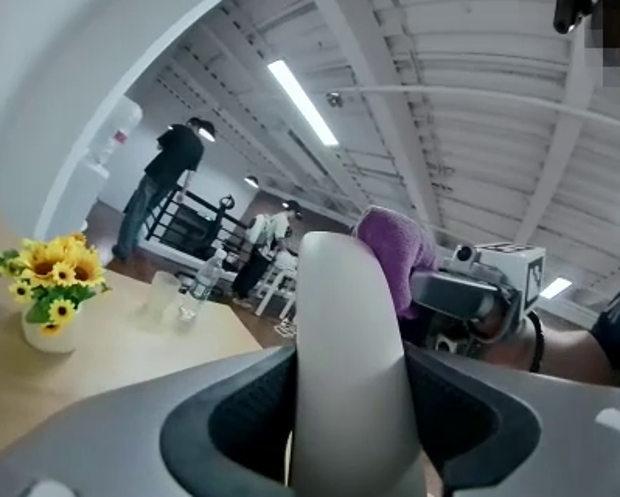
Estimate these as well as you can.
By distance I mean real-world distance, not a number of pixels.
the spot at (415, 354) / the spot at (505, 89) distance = 231 cm
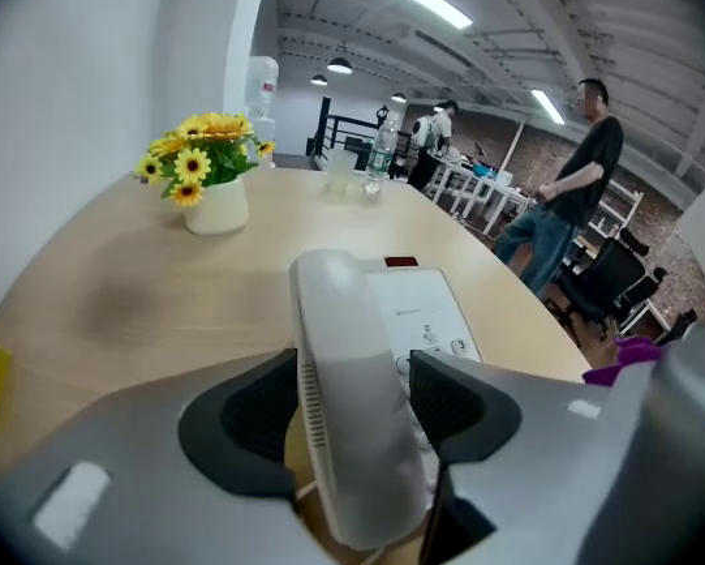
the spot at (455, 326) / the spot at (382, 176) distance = 50 cm
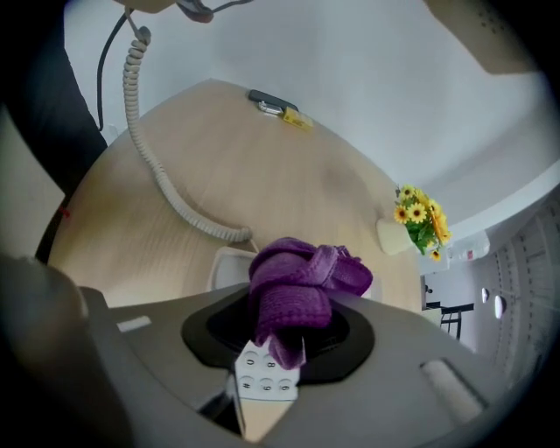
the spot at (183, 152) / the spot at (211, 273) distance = 20 cm
